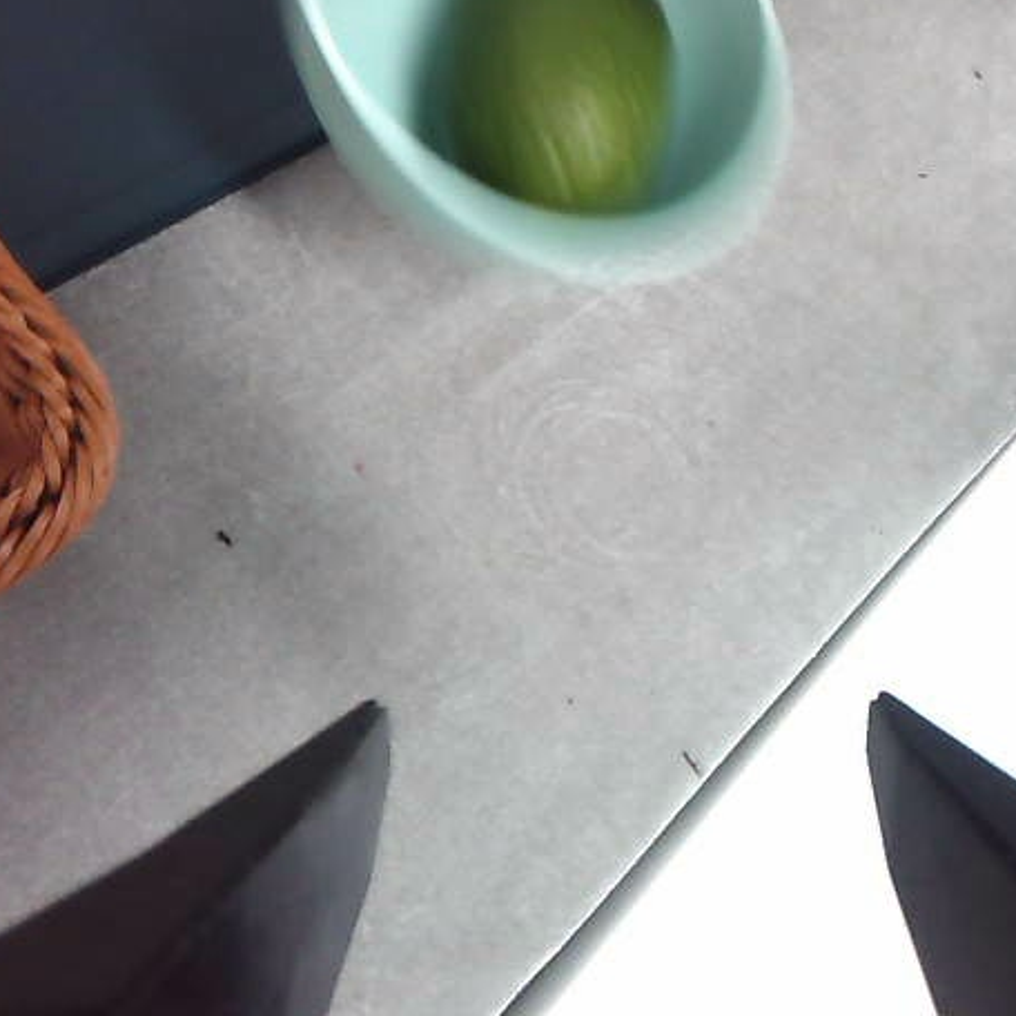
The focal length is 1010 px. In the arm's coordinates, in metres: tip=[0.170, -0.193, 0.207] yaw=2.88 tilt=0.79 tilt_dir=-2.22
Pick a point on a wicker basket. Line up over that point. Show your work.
Wicker basket: at (7, 408)
Going straight down, the gripper lands at: (399, 809)
Error right in the image ≈ -0.103 m
Error up in the image ≈ 0.082 m
Image right, in the arm's axes = (cos(yaw), sin(yaw)) = (cos(2.88), sin(2.88)) = (-0.966, 0.259)
Image up, in the arm's axes = (-sin(yaw), cos(yaw)) = (-0.259, -0.966)
Move = error right · image right + error up · image up = -0.103 · (-0.966, 0.259) + 0.082 · (-0.259, -0.966) = (0.078, -0.106) m
New position = tip + move = (0.170, -0.193) + (0.078, -0.106) = (0.248, -0.299) m
Length of the move = √(0.078² + (-0.106)²) = 0.132 m
Already lined up (within 0.02 m)? 0.132 ≥ 0.02, so no
